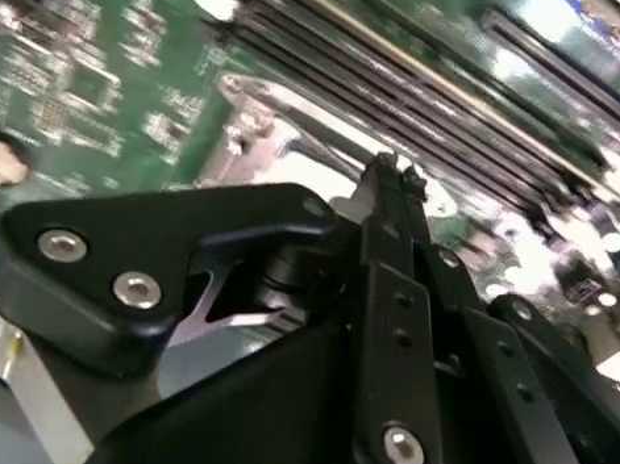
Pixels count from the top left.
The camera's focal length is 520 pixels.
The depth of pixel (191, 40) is 18.1 cm.
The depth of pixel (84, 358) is 7.2 cm.
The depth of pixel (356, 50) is 17.4 cm.
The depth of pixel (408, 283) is 9.7 cm.
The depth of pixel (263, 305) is 11.0 cm.
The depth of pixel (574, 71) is 16.2 cm.
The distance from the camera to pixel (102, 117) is 20.3 cm.
